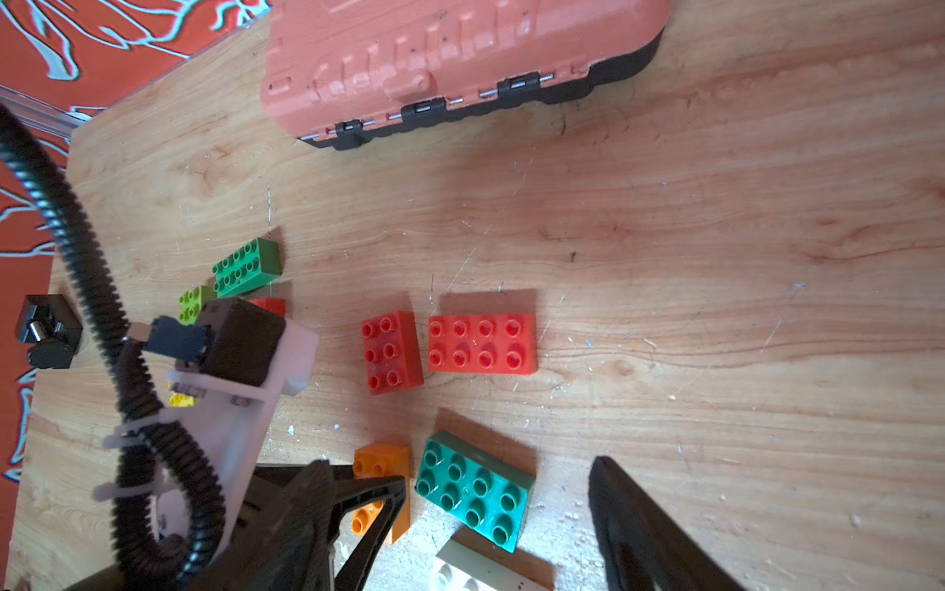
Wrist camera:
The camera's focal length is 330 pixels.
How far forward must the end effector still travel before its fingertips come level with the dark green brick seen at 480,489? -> about 2.1 inches
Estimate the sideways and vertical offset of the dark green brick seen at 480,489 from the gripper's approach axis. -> right by 0.3 inches, down by 3.3 inches
